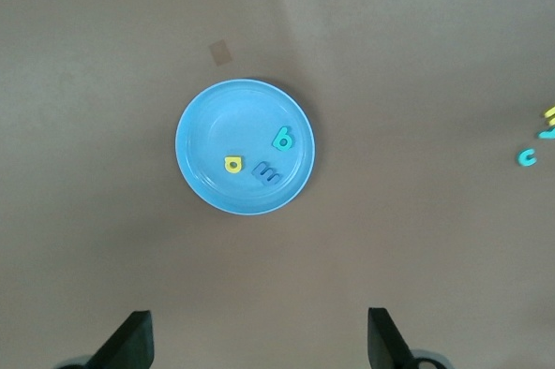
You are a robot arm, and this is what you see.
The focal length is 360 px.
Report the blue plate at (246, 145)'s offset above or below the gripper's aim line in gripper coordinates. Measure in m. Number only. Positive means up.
0.08
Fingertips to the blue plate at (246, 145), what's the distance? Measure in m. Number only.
0.39
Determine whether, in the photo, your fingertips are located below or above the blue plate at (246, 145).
below
